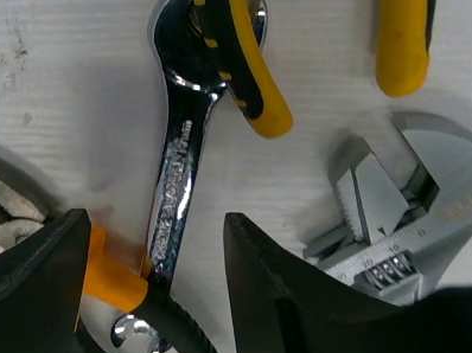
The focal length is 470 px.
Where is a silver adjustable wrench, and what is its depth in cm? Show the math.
Location: (399, 237)
Endpoints: (331, 160), (464, 244)
Size in the image = √((464 - 331)² + (244 - 160)²) = 157 px
Physical size ≈ 5.4 cm
Distance from the camera = focal length × physical size / size in the image = 470 × 5.4 / 157 = 16.2 cm
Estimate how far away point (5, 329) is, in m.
0.077
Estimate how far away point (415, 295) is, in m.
0.176
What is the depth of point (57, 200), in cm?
15.9
